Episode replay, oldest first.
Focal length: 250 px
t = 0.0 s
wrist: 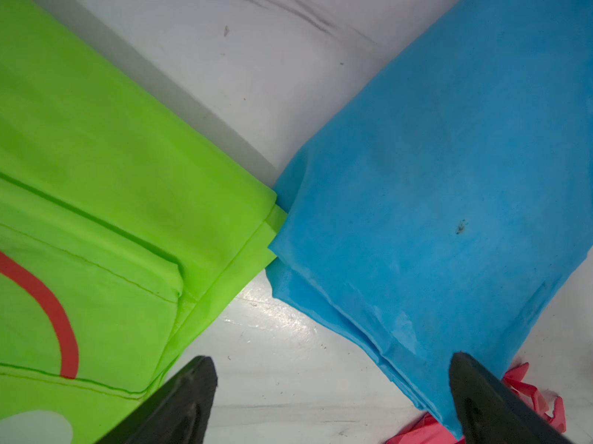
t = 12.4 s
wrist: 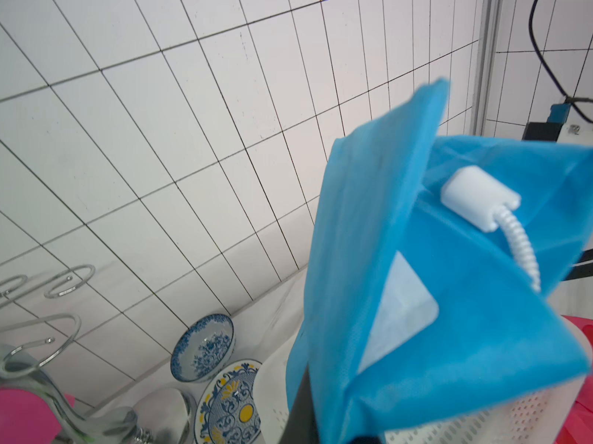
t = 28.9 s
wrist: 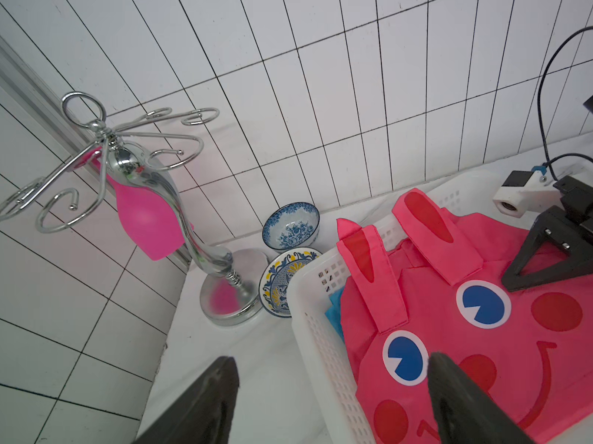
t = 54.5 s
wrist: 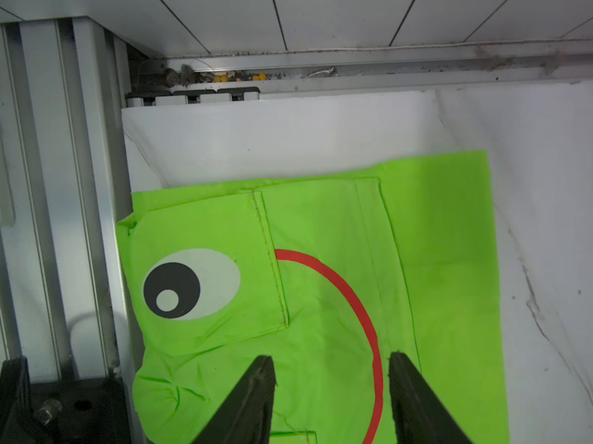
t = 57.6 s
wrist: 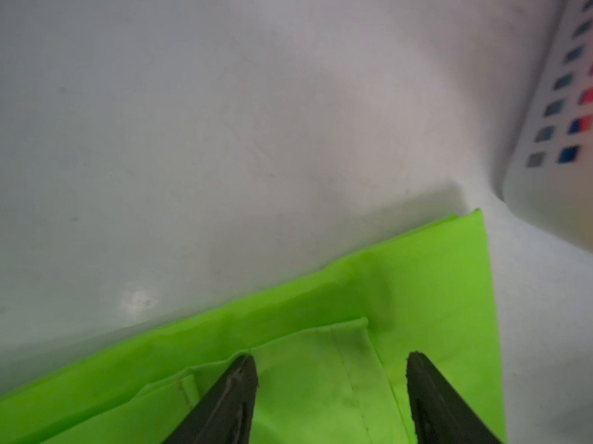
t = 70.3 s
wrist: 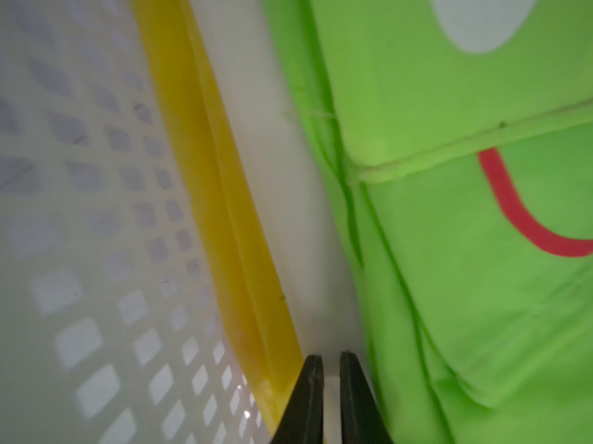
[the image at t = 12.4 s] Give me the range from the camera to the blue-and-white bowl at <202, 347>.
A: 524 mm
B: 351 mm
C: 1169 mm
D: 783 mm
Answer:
A
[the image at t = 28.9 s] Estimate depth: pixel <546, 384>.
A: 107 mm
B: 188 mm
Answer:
B
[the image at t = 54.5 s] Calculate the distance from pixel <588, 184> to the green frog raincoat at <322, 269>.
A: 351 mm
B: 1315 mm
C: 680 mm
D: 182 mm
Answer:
D
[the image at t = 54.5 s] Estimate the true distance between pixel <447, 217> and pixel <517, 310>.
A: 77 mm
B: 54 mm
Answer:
A
